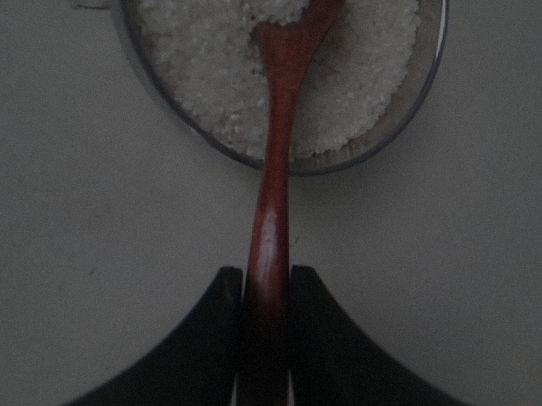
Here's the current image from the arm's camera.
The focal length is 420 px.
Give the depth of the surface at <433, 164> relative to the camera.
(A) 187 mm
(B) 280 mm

B

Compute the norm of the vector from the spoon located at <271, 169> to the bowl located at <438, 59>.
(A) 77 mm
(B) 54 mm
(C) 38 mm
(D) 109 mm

D

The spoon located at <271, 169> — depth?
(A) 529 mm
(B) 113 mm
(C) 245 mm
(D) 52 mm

B

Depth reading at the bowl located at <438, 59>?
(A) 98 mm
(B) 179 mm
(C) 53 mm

B

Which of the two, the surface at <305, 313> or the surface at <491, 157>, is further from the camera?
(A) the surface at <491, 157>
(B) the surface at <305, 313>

A

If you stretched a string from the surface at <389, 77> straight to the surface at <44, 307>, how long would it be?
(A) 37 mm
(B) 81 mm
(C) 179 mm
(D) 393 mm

C

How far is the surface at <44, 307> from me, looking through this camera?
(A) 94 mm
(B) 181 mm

B

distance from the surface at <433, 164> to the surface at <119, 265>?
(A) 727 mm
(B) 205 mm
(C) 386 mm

B

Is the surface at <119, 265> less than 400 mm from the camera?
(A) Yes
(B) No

A

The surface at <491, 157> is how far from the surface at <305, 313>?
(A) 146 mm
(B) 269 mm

B

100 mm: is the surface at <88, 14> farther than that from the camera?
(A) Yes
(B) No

A

